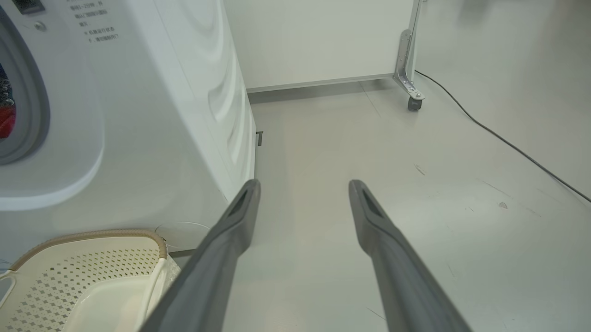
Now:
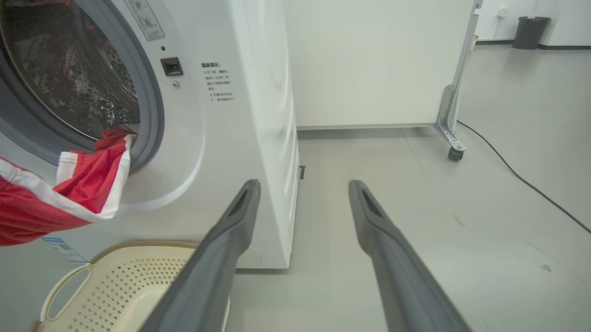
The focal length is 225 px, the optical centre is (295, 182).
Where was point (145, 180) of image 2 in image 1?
[47, 164]
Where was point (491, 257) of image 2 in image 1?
[451, 202]
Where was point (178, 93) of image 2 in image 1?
[46, 37]
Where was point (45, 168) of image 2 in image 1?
out of view
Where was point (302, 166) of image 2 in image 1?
[259, 132]
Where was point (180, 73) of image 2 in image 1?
[40, 8]
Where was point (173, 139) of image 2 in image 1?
[63, 104]
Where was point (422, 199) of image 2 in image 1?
[384, 153]
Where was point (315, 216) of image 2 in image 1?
[275, 183]
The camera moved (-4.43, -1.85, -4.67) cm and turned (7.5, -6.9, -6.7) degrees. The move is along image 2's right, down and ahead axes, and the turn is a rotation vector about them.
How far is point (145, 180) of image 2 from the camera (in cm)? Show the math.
In image 1: (47, 164)
Lens distortion: too large to triangulate
Estimated depth ≈ 38.7 cm
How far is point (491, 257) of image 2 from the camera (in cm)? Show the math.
In image 1: (451, 202)
Lens distortion: too large to triangulate
Estimated depth ≈ 51.6 cm
